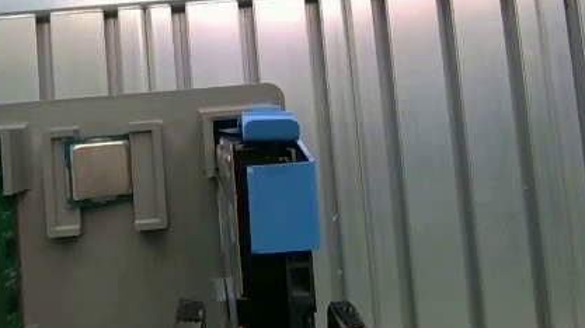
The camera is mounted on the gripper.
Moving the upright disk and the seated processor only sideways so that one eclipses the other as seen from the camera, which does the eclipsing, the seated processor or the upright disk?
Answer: the upright disk
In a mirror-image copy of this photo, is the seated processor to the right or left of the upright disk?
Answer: right
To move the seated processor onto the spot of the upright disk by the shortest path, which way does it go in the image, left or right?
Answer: right
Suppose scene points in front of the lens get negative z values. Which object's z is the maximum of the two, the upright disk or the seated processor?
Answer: the upright disk
